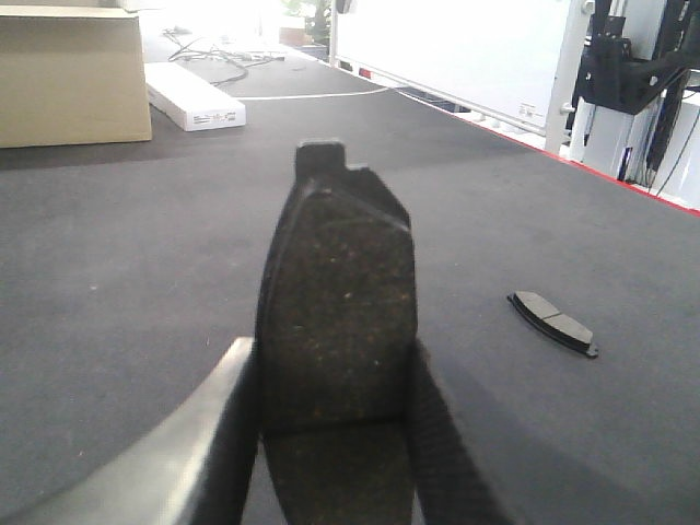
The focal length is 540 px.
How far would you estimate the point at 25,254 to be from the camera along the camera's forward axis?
2.240 ft

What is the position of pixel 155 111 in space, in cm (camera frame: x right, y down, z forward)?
(-45.1, -31.8, 134.2)

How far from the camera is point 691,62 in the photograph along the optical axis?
1.433 metres

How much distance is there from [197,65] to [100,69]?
980 mm

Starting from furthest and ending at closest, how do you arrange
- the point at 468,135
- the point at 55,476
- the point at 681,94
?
the point at 681,94 > the point at 468,135 > the point at 55,476

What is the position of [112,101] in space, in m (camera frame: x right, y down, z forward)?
(-0.441, -0.270, 1.060)

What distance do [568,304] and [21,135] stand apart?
0.991 metres

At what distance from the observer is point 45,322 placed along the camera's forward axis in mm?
558

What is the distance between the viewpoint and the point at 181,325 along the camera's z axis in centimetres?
56.3

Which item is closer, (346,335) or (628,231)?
(346,335)

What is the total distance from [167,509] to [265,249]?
659 millimetres

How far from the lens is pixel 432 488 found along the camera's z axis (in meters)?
0.101

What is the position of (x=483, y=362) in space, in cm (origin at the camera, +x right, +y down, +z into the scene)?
(14.4, 12.2, 53.3)

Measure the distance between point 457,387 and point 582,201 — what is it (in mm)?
919

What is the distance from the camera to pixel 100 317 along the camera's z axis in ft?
1.870

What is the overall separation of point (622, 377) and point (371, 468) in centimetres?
49.3

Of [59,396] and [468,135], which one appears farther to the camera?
[468,135]

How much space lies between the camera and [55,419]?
1.457ft

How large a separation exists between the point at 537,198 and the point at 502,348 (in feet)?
1.500

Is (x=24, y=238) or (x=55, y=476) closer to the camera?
(x=55, y=476)

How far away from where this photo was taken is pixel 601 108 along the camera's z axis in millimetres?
1778

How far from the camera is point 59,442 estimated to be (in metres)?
0.424

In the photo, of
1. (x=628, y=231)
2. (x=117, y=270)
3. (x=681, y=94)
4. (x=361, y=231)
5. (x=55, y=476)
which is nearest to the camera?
(x=361, y=231)
